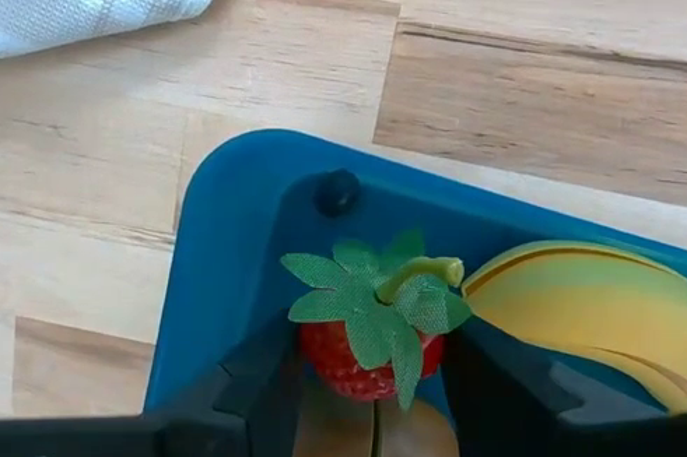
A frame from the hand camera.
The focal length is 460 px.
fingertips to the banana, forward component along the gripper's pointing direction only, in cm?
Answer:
1.4 centimeters.
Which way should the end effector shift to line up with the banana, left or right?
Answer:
Right.
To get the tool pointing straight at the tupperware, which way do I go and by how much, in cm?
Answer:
Left: 3.7 centimeters, then up: 2.3 centimeters.
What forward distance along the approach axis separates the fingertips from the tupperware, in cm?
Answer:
1.1 centimeters.
